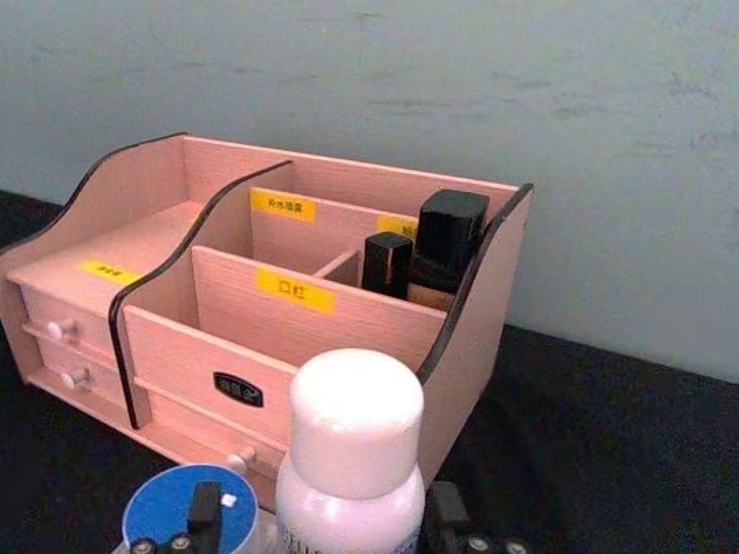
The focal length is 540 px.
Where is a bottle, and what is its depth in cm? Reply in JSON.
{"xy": [350, 487], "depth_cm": 13.6}
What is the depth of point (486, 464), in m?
0.311
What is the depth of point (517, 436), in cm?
33.1
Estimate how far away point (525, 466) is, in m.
0.310
